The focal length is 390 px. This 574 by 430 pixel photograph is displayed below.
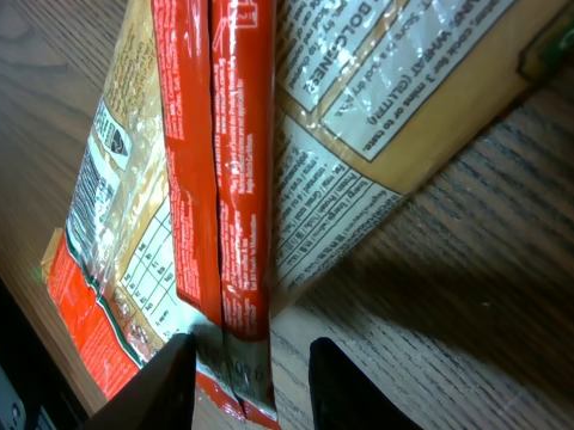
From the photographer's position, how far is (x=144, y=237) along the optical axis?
105mm

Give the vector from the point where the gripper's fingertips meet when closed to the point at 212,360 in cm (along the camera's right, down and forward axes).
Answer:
(-1.1, 0.2, 0.3)

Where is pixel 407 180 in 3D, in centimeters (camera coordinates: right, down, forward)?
(2.2, -0.6, 7.3)

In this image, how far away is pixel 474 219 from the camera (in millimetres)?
88

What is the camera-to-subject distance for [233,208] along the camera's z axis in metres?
0.076

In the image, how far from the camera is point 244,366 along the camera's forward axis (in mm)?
90

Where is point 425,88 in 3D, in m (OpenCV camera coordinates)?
(0.021, -0.019, 0.062)

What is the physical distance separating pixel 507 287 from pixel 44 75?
0.659ft

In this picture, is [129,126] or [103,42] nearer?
[129,126]

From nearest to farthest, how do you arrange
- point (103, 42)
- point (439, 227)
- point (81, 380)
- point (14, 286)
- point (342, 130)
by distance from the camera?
1. point (342, 130)
2. point (439, 227)
3. point (103, 42)
4. point (81, 380)
5. point (14, 286)

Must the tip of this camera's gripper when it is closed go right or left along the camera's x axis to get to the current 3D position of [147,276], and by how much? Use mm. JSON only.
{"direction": "left", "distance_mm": 32}

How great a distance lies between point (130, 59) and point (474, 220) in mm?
88

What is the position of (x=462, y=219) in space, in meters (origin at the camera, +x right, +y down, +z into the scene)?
(0.039, 0.001, 0.090)

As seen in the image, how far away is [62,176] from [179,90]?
146 mm

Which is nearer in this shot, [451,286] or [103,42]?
[451,286]

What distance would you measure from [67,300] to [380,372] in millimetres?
120

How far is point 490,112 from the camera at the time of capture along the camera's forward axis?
67mm

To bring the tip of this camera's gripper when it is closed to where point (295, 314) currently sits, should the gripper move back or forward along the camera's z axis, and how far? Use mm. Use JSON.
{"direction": "forward", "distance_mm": 28}

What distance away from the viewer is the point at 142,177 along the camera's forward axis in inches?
3.94

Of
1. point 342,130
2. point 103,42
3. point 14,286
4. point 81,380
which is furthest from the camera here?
point 14,286

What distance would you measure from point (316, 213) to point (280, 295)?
0.085ft

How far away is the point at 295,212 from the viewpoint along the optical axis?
0.259 ft

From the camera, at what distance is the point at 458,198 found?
8.9 centimetres

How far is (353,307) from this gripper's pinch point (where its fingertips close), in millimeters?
32

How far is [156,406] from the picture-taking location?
0.061 metres

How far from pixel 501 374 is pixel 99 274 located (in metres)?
0.119

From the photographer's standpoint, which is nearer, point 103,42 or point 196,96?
point 196,96
